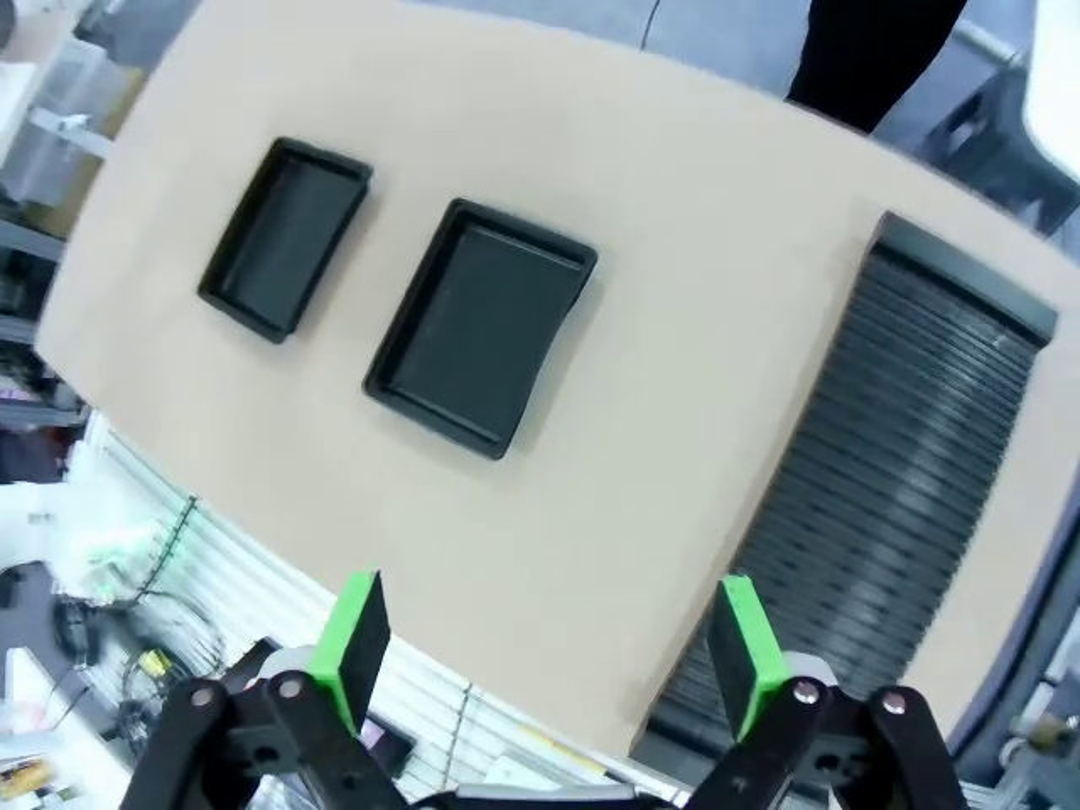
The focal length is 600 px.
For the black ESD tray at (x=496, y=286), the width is 5.0 inches.
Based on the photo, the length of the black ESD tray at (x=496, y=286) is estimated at 7.3 inches.
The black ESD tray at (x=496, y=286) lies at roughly 20.1 inches from the camera.
